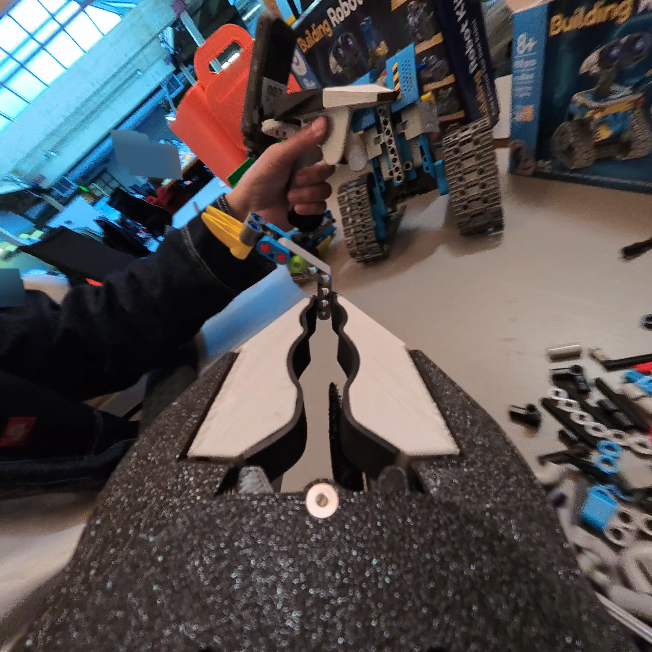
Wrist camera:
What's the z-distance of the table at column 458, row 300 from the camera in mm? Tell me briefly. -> Looks like 242 mm.
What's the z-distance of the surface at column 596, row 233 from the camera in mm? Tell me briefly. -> Looks like 210 mm.
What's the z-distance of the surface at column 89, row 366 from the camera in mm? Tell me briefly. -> Looks like 359 mm.
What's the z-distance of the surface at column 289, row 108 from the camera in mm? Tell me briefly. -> Looks like 263 mm.
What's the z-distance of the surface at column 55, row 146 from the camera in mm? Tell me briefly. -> Looks like 4776 mm.
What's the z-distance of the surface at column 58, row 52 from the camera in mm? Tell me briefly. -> Looks like 4342 mm.
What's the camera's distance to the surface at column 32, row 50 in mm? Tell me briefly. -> Estimated at 4201 mm.
